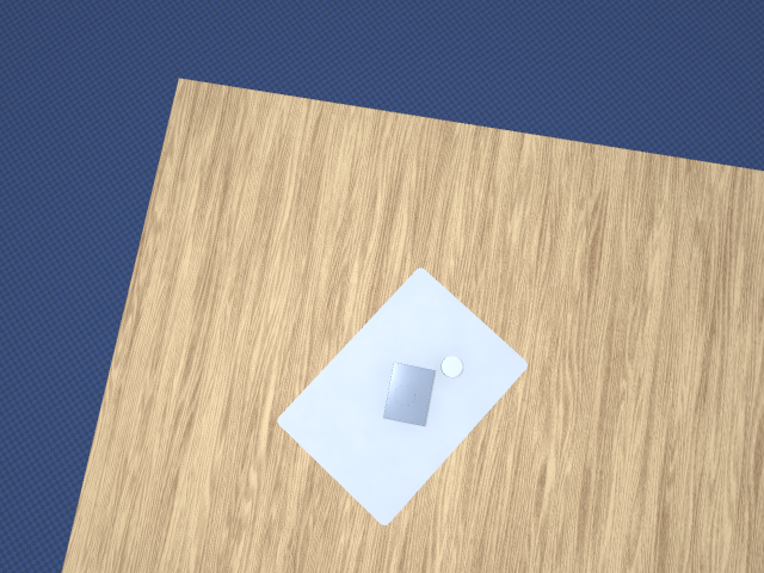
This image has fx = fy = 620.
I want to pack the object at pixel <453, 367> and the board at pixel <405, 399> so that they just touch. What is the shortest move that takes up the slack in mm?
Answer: about 12 mm
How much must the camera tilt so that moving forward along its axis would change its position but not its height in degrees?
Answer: about 81°
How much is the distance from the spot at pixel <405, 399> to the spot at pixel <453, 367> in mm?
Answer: about 93 mm
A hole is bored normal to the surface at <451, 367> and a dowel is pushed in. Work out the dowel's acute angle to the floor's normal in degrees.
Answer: about 0°
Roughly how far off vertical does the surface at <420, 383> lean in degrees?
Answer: about 90°
